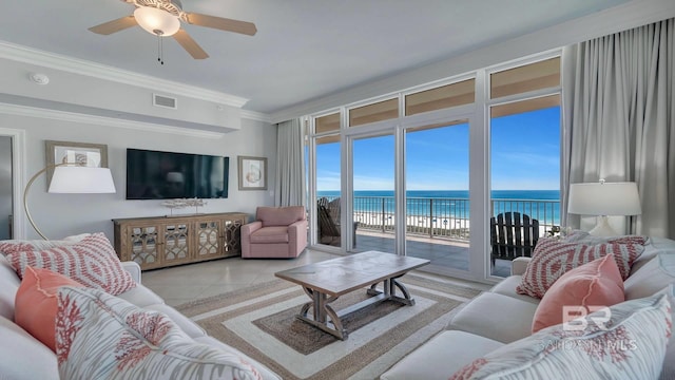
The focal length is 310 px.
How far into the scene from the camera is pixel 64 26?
286 centimetres

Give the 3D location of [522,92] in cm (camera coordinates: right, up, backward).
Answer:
(203, 107, -337)

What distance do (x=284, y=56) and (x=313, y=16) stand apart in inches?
36.3

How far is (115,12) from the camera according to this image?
2.63m

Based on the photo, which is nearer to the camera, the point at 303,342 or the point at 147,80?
the point at 303,342

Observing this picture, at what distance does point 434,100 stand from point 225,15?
2688mm

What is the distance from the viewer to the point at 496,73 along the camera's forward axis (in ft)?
11.8

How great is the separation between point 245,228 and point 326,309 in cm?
291

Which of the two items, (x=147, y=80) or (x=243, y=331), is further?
(x=147, y=80)

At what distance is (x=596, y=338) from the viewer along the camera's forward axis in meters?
0.61

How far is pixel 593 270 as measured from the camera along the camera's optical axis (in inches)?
53.7

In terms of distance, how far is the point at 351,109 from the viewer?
5137 millimetres

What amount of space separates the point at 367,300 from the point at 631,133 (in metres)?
2.74

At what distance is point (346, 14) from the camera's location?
2693mm

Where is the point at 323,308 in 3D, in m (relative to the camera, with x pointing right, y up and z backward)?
(-0.11, -0.96, -2.48)

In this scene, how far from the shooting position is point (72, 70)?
3.64 m

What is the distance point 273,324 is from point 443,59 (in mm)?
3433

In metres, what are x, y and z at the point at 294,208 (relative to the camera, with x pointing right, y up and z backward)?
(-0.76, -0.33, -5.50)

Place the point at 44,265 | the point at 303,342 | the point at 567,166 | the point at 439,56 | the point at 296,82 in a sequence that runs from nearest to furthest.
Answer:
the point at 44,265
the point at 303,342
the point at 567,166
the point at 439,56
the point at 296,82

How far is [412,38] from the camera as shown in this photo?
315 centimetres

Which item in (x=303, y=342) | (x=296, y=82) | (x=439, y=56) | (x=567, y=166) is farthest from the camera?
(x=296, y=82)

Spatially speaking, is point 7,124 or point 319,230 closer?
point 7,124

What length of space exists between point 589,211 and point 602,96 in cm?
116
